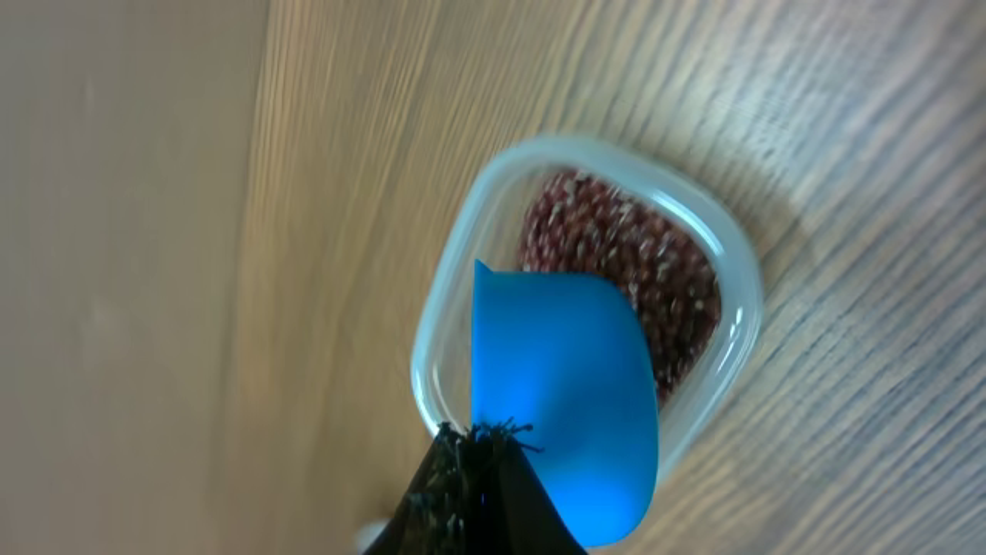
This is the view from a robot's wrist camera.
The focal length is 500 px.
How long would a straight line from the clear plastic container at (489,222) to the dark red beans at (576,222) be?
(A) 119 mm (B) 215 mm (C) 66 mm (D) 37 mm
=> D
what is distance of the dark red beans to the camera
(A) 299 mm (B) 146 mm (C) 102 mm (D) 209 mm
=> D
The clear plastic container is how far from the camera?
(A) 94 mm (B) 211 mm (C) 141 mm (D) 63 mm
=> B
